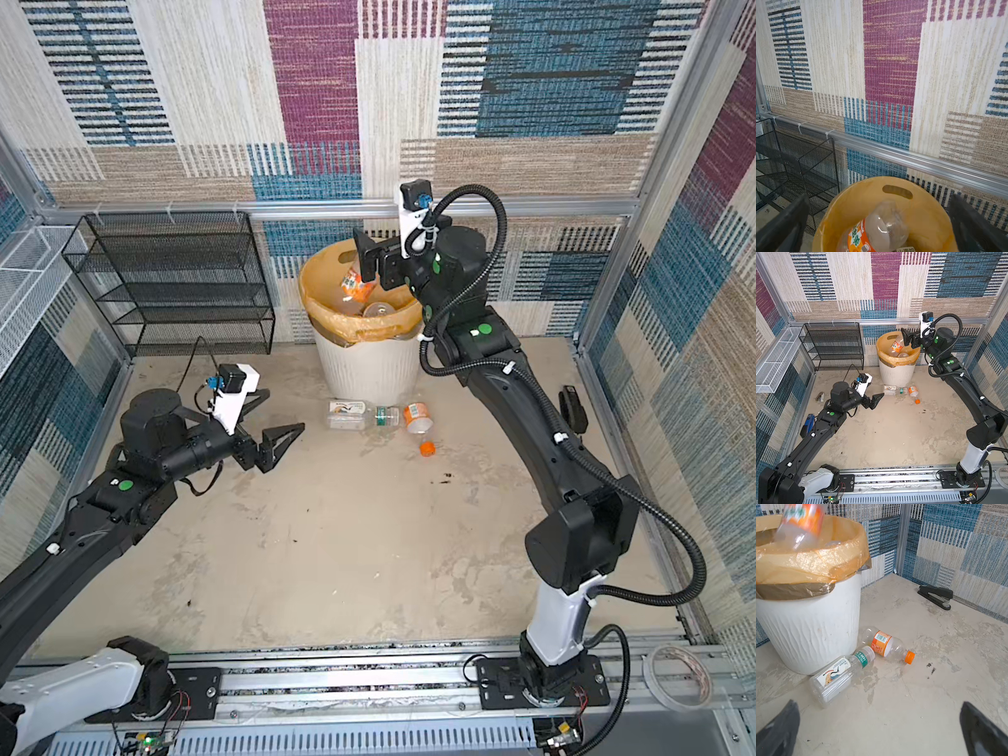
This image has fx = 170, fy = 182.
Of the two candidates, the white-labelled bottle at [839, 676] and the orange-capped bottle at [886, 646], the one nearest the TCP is the white-labelled bottle.
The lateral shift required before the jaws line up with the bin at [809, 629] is 0.13 m to the left.
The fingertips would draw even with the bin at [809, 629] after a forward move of 0.21 m.
